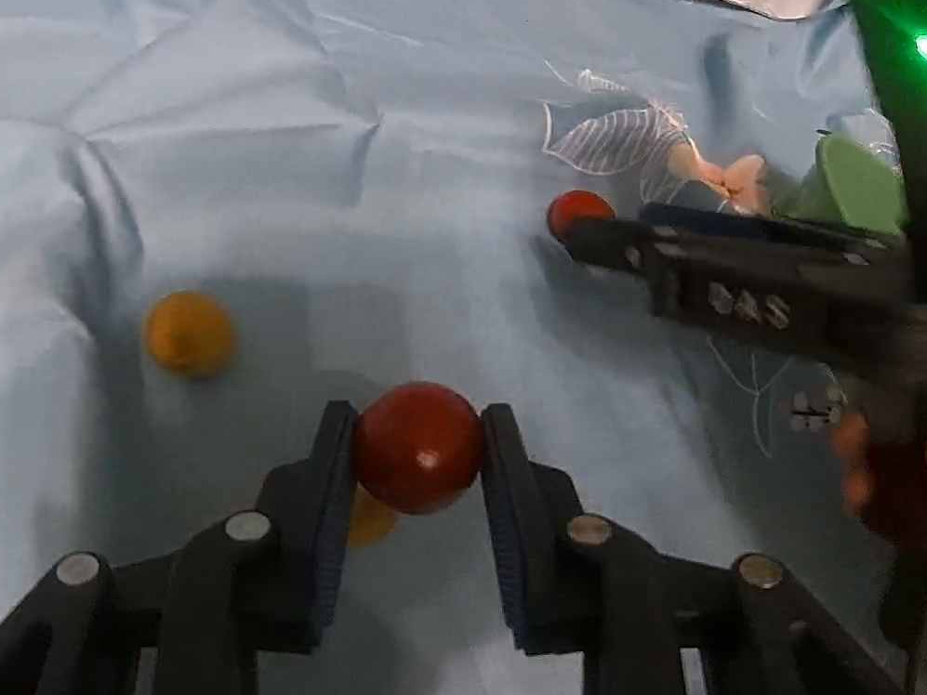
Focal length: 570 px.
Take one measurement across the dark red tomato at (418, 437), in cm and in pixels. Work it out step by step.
Physical span ≈ 2.7 cm
Opposite edges: (418, 382), (418, 514)
Span in the image = 514 − 382 = 132 px
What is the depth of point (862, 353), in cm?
9.8
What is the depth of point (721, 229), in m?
0.200
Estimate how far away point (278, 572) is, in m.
0.070
